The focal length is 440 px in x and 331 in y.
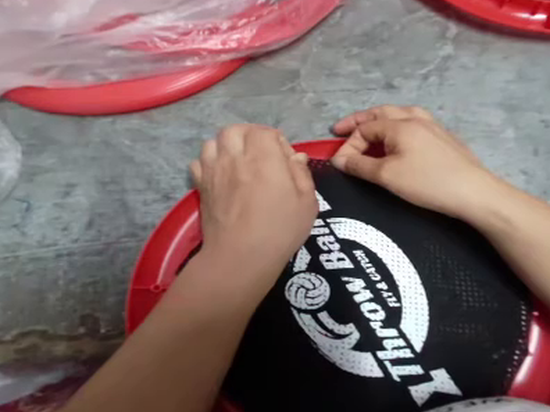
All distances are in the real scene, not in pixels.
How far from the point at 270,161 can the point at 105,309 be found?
0.19 m

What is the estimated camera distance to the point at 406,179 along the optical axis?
268mm

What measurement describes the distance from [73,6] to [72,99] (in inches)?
4.44

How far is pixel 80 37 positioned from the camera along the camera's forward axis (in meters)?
0.34

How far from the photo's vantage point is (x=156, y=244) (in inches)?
13.37

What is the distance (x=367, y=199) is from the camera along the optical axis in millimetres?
324

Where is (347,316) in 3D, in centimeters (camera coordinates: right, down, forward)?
(4.9, 9.3, 30.1)

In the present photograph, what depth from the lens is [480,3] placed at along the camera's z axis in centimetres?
36.3

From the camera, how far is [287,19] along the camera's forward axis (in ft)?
1.18

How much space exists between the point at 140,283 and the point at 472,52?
1.251ft

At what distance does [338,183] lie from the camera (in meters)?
0.33

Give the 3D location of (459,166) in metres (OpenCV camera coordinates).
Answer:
(0.114, -0.033, 0.259)

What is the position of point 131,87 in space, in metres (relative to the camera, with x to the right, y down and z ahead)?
(-0.123, -0.137, 0.377)

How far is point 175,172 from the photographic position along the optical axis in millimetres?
371

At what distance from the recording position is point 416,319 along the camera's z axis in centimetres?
29.5
